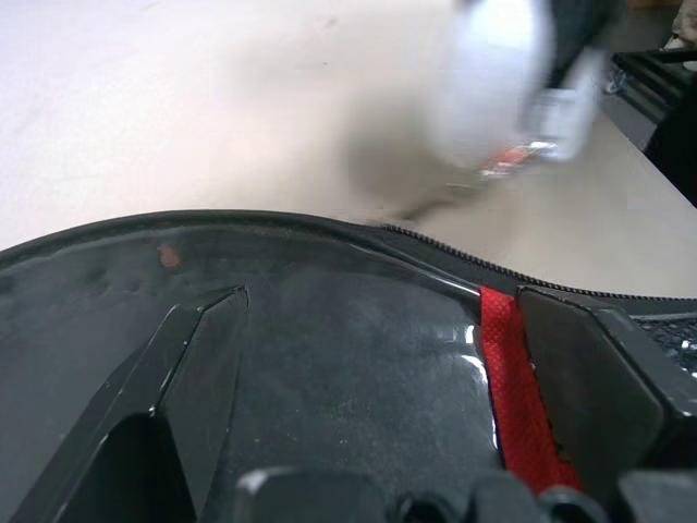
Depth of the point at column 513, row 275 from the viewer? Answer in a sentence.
From where the picture was taken, the point at column 513, row 275 is about 12.3 centimeters away.
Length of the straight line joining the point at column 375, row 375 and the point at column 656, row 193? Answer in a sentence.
From the point at column 375, row 375 to the point at column 656, row 193 it is 14.0 centimeters.
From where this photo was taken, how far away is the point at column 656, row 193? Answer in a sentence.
The point at column 656, row 193 appears at a camera distance of 16.4 centimeters.
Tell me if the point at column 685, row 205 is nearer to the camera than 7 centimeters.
nope
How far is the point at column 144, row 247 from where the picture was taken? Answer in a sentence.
Along the camera's viewing axis, the point at column 144, row 247 is 13.8 centimeters out.
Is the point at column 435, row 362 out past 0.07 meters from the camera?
yep
